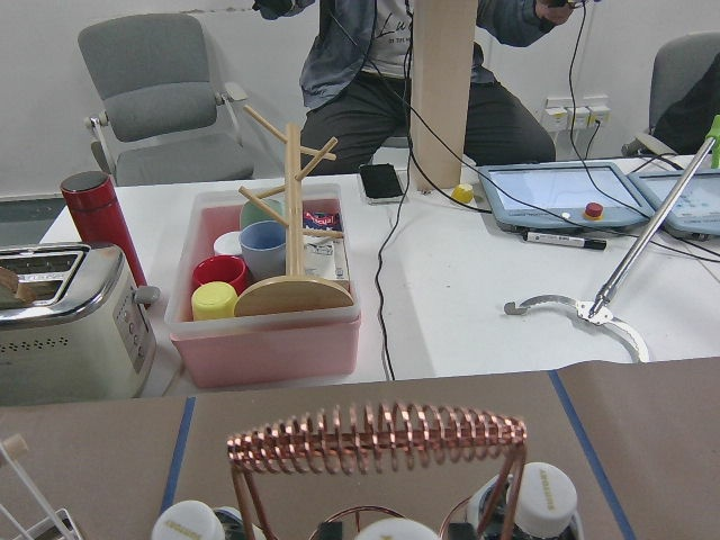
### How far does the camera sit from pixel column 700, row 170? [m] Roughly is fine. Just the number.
1.10

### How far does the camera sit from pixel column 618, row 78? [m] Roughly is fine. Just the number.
2.32

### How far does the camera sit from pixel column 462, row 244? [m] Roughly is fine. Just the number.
0.96

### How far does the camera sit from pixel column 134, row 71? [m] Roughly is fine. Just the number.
1.92

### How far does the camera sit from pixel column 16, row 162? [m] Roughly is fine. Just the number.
2.20

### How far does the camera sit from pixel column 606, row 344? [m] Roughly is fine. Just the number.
0.76

